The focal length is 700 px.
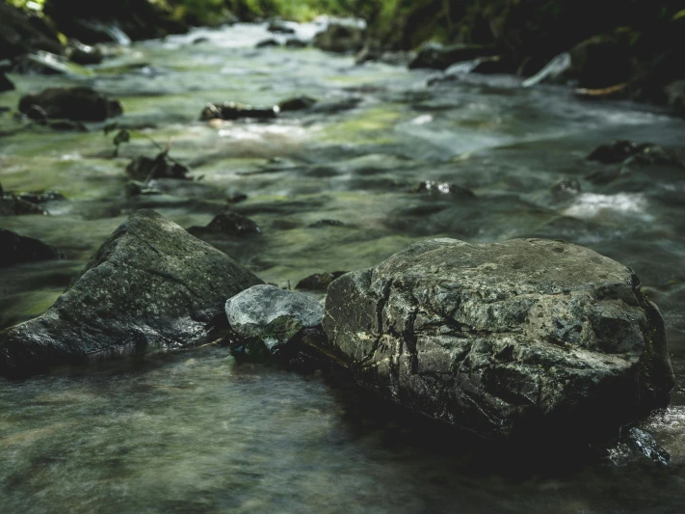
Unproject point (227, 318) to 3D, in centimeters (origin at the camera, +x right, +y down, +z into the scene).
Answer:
(-64, 34, 389)

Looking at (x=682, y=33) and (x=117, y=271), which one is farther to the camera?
(x=682, y=33)

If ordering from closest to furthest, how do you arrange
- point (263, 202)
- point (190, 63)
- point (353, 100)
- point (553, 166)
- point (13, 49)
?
point (263, 202) < point (553, 166) < point (353, 100) < point (13, 49) < point (190, 63)

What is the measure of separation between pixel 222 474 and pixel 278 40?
2982 cm

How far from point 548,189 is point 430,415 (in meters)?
5.30

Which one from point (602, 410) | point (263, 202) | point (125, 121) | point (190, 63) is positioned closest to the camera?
point (602, 410)

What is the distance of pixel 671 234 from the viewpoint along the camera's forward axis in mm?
6096

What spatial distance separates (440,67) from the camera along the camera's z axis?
66.7 feet

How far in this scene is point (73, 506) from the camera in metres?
2.33

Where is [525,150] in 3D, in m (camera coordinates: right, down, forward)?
(2.59, -1.50, 9.97)

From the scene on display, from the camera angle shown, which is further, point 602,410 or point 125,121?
point 125,121

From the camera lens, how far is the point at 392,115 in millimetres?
12966

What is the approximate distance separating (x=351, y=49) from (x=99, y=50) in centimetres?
969

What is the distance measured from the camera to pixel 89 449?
2.69 m

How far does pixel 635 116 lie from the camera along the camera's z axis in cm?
1229

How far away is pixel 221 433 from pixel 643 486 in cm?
162

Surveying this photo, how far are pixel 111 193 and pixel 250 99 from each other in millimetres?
7880

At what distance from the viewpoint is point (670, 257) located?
549 centimetres

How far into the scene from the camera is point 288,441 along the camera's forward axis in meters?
2.84

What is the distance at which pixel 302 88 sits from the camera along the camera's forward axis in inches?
664

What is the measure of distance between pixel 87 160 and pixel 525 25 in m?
13.1

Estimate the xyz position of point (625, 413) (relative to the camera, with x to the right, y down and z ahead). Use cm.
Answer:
(113, 62, 282)

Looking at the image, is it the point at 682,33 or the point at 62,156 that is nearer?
the point at 62,156
